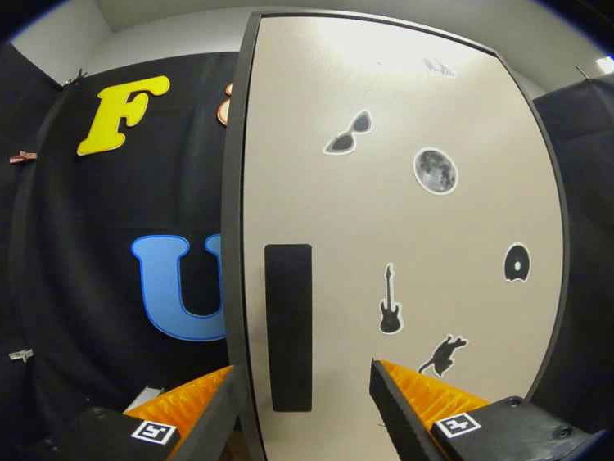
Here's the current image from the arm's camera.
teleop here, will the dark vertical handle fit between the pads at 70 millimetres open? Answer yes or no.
yes
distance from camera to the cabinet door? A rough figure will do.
It's about 211 millimetres away.
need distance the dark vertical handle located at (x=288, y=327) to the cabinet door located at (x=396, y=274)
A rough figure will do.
Looks like 101 millimetres.
